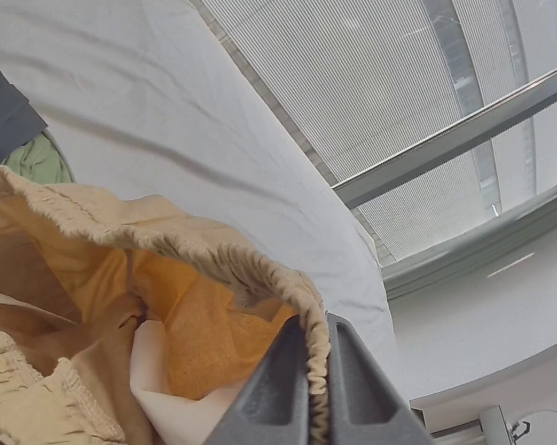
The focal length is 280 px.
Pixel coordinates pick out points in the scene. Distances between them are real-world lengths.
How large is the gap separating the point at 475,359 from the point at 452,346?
19.4cm

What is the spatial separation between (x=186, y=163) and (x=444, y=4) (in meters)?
1.243

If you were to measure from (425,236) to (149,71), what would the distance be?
5.942ft

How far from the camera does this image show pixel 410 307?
203.2cm

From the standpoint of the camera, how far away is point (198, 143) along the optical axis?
0.583 metres

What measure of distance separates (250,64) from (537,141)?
67.06 inches

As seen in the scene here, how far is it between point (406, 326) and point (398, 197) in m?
1.122

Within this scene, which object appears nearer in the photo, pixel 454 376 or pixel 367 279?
pixel 367 279

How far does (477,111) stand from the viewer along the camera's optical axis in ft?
3.873

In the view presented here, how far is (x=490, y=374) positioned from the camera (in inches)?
57.65

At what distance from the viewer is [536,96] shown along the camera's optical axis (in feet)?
3.226

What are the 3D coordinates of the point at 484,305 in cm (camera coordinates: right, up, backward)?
(147.0, -66.8, -169.3)

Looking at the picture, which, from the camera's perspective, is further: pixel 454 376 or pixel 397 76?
pixel 454 376

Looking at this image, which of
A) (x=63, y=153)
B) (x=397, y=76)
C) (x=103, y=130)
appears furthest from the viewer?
(x=397, y=76)

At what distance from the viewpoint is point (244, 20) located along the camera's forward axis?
0.950 meters

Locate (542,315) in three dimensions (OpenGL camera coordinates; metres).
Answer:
(1.761, -0.729, -1.380)

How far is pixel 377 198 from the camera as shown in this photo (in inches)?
59.29

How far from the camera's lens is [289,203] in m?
0.875

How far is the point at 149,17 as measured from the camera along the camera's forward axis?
0.560m

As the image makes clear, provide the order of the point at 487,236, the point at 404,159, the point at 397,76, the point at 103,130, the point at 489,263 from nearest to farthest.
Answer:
1. the point at 103,130
2. the point at 397,76
3. the point at 404,159
4. the point at 487,236
5. the point at 489,263

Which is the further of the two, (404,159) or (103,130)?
(404,159)

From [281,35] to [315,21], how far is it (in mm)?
158

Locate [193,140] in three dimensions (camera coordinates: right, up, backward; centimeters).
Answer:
(-18.6, 17.1, -57.1)
